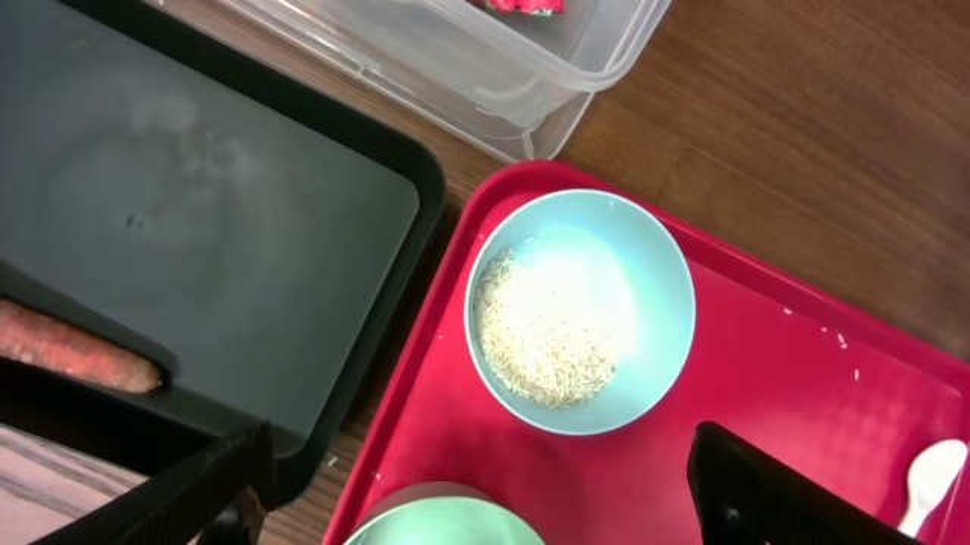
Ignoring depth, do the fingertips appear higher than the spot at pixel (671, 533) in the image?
Yes.

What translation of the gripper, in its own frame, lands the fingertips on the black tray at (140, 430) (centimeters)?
Using the gripper's own axes, the move from the fingertips to the black tray at (140, 430) is 16.6 centimeters left, 9.9 centimeters down and 10.6 centimeters forward.

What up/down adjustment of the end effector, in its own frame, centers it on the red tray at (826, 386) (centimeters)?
In gripper coordinates, the vertical correction needed to align with the red tray at (826, 386) is 13.4 centimeters down.

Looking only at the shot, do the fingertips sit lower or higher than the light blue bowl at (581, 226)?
The fingertips are lower in the shot.

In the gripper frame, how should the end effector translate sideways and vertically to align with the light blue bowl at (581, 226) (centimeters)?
The gripper should go 5.3 centimeters right and 2.3 centimeters down.

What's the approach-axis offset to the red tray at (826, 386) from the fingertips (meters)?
Around 0.184 meters forward.

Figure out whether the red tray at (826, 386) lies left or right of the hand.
Hmm, right.

